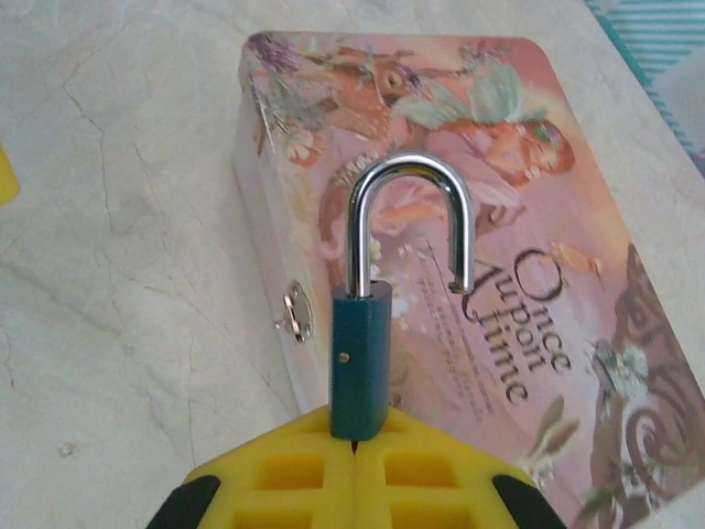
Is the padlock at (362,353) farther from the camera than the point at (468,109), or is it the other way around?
The point at (468,109)
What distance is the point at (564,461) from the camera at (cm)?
17 centimeters
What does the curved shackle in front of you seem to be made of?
Shiny metal
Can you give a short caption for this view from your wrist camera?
Open padlock held above a fairy-themed box
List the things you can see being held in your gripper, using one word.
Padlock
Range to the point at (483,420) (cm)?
17 centimeters
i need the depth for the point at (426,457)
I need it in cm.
7 centimeters
